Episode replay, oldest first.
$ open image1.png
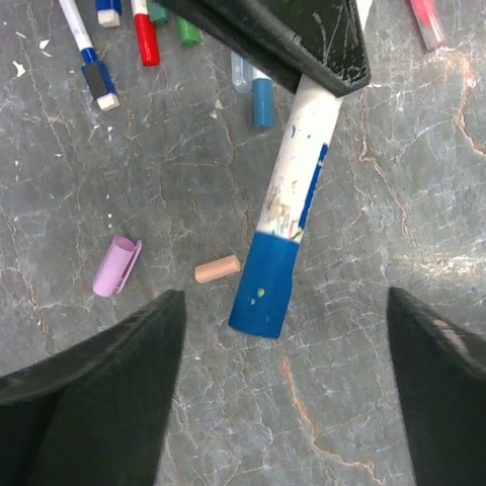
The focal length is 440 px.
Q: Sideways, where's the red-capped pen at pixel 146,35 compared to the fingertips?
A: Left by 9.0 centimeters.
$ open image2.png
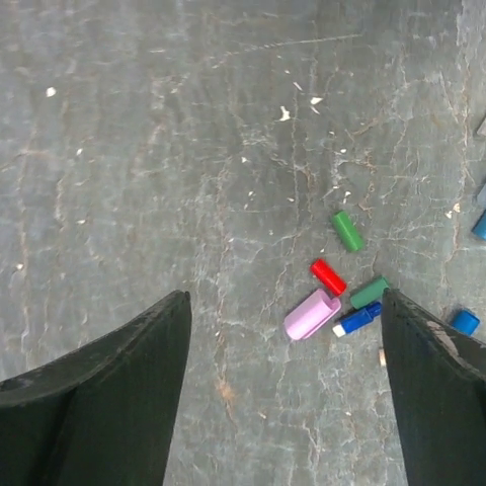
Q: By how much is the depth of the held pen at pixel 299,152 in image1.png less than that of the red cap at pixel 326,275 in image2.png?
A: 19.9 centimeters.
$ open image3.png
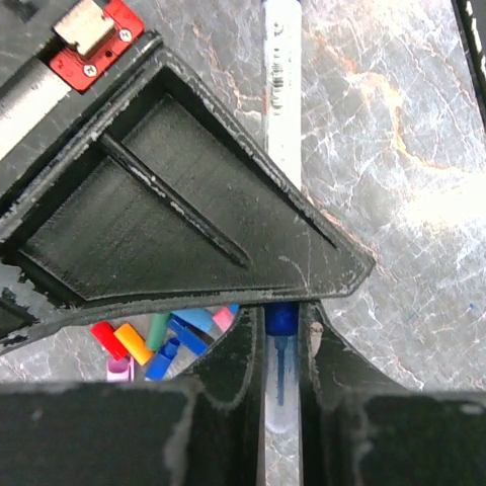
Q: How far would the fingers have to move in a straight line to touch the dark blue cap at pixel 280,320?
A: 2.4 centimeters.
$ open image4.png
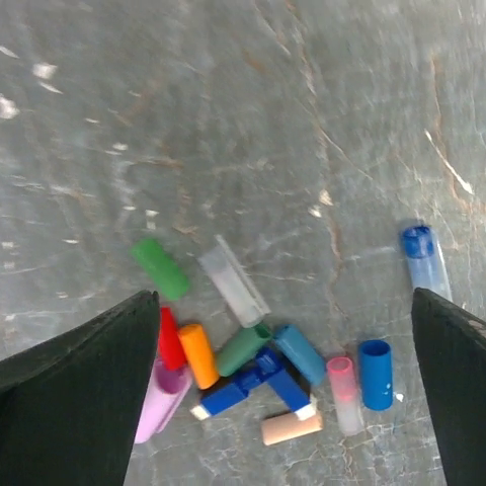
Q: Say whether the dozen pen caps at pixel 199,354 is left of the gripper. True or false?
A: True.
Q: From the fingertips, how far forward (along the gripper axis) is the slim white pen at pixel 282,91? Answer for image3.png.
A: 4.0 centimeters.
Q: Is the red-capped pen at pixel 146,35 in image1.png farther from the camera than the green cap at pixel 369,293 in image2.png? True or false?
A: False.
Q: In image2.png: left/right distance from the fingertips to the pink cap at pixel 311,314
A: Right by 1.8 centimeters.
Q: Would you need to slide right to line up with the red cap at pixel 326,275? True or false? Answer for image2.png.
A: True.
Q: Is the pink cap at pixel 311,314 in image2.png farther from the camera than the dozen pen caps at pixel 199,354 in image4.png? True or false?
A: True.
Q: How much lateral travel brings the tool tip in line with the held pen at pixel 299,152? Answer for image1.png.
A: Right by 0.5 centimeters.
